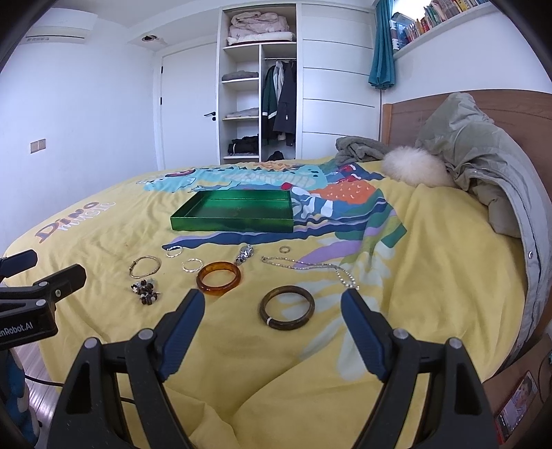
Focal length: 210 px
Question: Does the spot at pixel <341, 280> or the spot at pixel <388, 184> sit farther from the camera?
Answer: spot at pixel <388, 184>

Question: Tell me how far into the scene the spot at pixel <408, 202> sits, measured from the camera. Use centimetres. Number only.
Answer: 39.8

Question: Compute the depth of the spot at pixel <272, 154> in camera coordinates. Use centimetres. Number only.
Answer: 203.1

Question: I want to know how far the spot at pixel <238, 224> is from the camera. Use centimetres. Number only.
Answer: 47.5

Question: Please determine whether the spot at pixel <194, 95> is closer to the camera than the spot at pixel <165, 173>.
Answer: nope

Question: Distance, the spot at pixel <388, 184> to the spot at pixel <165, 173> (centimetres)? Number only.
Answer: 127.3

